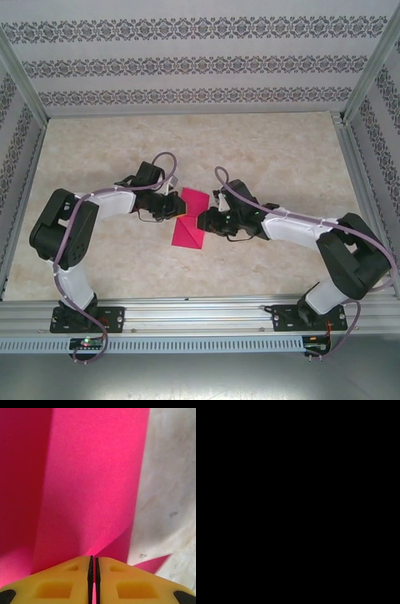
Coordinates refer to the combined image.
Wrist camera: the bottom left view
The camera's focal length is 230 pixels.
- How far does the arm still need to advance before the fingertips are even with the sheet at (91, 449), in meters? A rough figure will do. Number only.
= 0.05
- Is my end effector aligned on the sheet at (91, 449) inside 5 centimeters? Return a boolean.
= true
